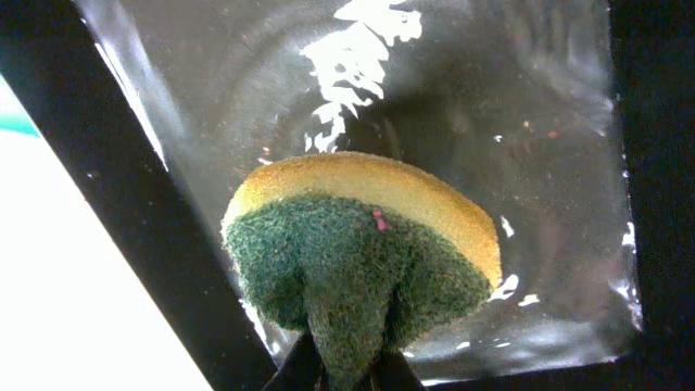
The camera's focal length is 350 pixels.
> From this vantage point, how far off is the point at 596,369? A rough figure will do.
The camera is 16 cm from the point at 596,369.
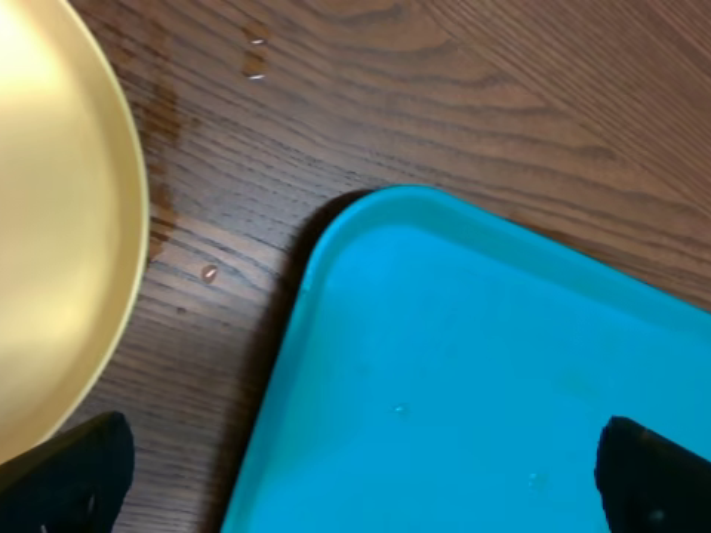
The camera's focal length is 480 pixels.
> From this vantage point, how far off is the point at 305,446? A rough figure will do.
The camera is 20 cm from the point at 305,446.
